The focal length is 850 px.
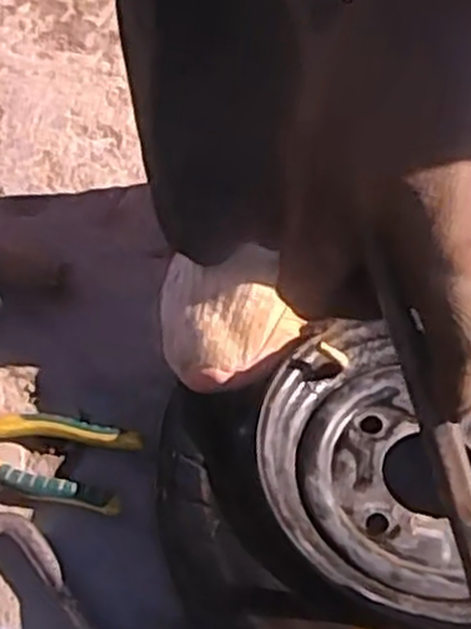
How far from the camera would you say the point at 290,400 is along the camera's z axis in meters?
0.548

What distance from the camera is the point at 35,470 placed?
1.910 feet

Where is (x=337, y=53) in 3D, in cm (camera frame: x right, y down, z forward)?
(3.0, -7.8, 26.6)

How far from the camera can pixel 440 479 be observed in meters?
0.382

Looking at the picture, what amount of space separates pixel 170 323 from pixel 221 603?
213 mm

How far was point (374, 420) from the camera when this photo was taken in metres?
0.551

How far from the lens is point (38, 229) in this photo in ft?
2.339

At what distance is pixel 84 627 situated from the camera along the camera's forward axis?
1.631 feet

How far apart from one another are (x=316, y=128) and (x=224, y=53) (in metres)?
0.213

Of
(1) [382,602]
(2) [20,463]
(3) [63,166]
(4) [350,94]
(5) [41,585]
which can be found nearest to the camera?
(4) [350,94]

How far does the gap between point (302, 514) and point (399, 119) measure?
0.969 ft

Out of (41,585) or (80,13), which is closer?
(41,585)

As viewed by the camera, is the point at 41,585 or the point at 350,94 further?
the point at 41,585

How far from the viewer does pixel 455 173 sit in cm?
26.7

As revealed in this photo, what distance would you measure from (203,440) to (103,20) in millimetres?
540

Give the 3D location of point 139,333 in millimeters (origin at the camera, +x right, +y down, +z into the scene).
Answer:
(-75, 15, 656)

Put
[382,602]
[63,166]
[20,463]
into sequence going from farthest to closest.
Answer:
1. [63,166]
2. [20,463]
3. [382,602]

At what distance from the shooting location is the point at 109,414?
60.7 cm

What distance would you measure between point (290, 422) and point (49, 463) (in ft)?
0.573

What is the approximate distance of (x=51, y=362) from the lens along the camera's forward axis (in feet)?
2.094

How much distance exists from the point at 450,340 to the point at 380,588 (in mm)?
210

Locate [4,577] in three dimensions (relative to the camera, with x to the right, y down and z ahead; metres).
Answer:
(-0.151, 0.171, 0.530)
